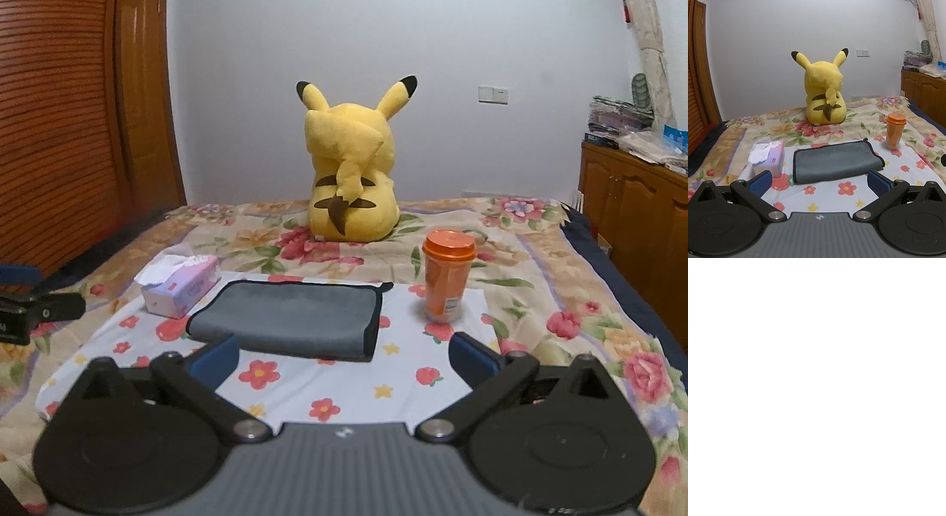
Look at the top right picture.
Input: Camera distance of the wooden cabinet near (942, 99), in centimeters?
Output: 108.5 cm
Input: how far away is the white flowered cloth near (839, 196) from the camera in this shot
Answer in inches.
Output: 14.9 in
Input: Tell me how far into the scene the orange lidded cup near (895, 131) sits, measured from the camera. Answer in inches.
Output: 20.2 in
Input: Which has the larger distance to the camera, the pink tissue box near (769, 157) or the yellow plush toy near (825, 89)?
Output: the yellow plush toy
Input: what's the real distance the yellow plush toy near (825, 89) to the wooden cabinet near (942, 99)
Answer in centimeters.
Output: 128.1 cm
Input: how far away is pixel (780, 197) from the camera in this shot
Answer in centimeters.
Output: 38.9 cm
